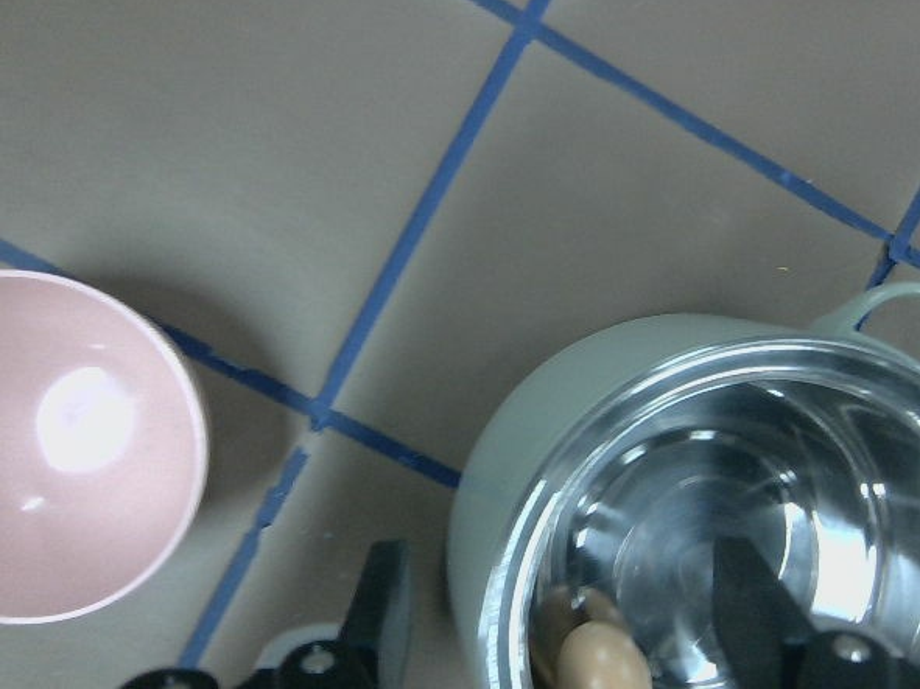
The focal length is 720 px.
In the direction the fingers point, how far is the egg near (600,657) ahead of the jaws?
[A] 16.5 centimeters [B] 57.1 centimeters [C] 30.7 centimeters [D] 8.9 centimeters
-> A
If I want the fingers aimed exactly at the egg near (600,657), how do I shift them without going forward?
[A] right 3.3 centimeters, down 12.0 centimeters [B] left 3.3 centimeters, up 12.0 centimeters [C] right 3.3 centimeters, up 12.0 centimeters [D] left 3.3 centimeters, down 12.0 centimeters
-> A
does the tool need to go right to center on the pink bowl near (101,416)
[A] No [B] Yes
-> A
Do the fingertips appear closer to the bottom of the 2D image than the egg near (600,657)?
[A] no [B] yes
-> A
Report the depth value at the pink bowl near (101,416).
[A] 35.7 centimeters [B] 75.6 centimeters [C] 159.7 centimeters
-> A
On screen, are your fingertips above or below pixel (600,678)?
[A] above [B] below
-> A
